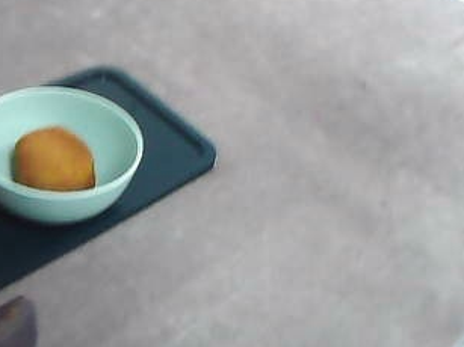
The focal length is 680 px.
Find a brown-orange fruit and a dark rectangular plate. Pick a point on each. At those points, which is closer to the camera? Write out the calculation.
Brown-orange fruit: at (52, 160), depth ≈ 50.4 cm
Dark rectangular plate: at (168, 148), depth ≈ 62.0 cm
Comparison: 50.4 < 62.0
Closer to the camera: brown-orange fruit
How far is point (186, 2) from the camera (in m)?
0.83
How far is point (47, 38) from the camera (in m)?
0.69
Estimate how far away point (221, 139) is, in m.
0.66
